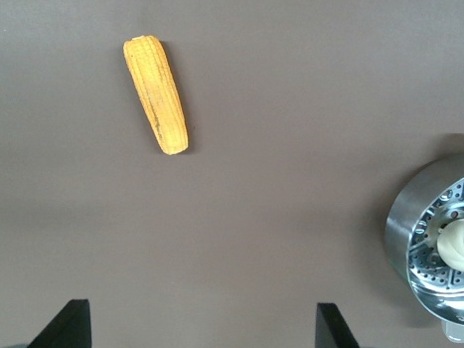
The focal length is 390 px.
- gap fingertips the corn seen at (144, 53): 15.0 inches.
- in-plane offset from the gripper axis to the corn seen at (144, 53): Left 3.7 inches / up 6.6 inches.
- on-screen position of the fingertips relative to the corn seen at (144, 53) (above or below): Below.
